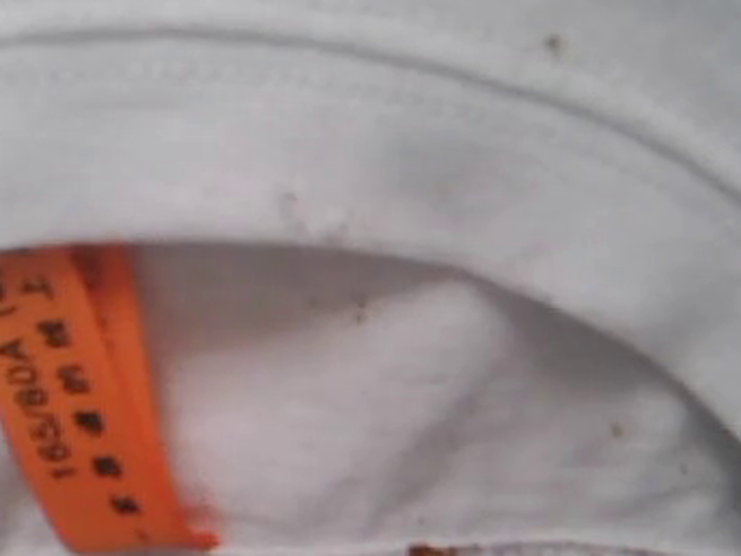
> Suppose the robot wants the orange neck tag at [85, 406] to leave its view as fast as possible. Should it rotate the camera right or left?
right
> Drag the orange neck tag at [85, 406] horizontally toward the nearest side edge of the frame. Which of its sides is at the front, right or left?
left
